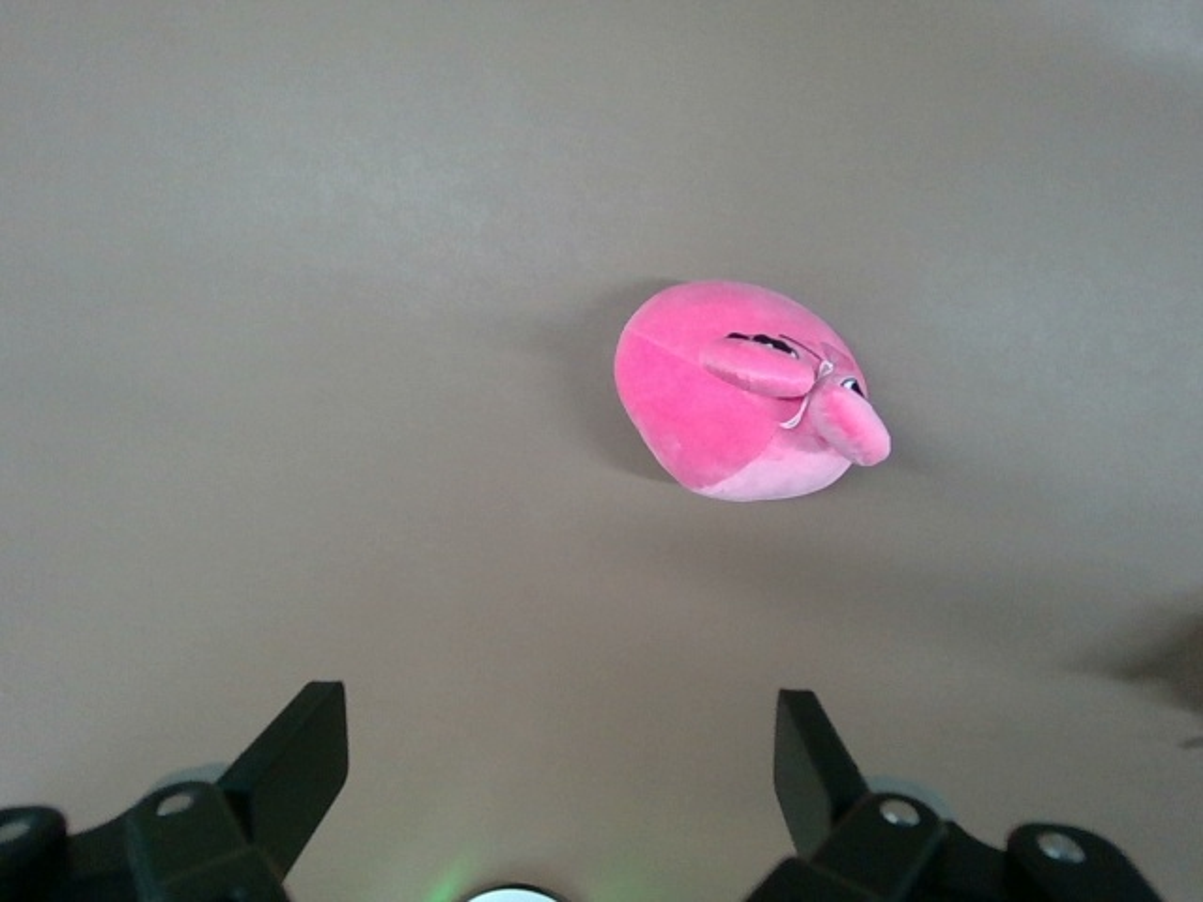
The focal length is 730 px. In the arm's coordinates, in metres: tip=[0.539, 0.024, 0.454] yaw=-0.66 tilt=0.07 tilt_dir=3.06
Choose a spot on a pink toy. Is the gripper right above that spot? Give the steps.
Pink toy: pixel (771, 423)
Spot straight below the gripper: (624, 467)
Offset right in the image: about 0.097 m
Offset up in the image: about 0.045 m
Image right, in the arm's axes = (cos(yaw), sin(yaw)) = (cos(-0.66), sin(-0.66)) = (0.790, -0.613)
Image up, in the arm's axes = (-sin(yaw), cos(yaw)) = (0.613, 0.790)
Move = offset right * image right + offset up * image up = 0.097 * (0.790, -0.613) + 0.045 * (0.613, 0.790) = (0.104, -0.024) m
Target = tip + move = (0.539, 0.024) + (0.104, -0.024) = (0.643, 0.000) m
Length of the move = sqrt(0.104^2 + (-0.024)^2) = 0.107 m
Lined up (within 0.02 m)? 0.107 >= 0.02, so no
